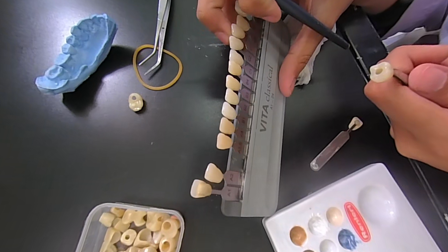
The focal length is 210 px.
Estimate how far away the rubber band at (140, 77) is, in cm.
17.8
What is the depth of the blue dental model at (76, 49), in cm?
15.9
